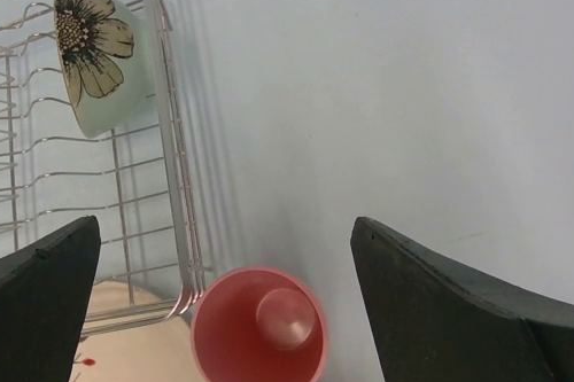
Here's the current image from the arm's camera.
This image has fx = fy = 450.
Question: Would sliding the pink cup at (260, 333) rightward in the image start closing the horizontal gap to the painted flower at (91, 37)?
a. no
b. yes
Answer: a

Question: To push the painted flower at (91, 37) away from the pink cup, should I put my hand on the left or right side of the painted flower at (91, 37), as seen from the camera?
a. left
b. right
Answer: b

